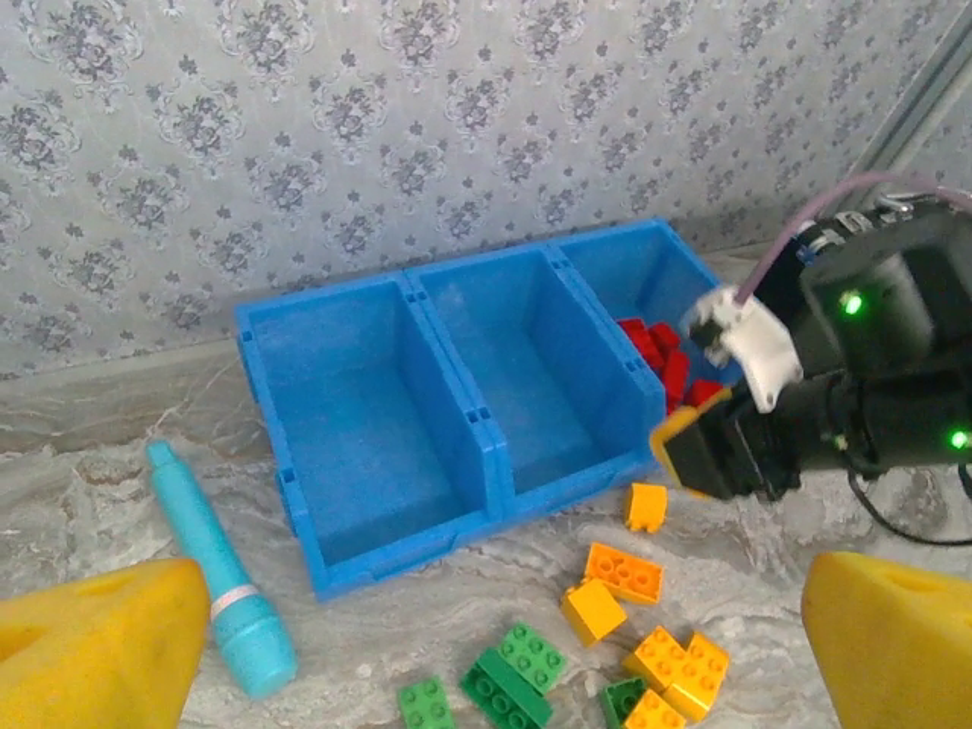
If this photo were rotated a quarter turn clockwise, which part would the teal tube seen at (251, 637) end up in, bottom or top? top
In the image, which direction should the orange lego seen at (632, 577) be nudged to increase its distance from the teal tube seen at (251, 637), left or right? right
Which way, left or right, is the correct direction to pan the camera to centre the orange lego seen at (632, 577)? right
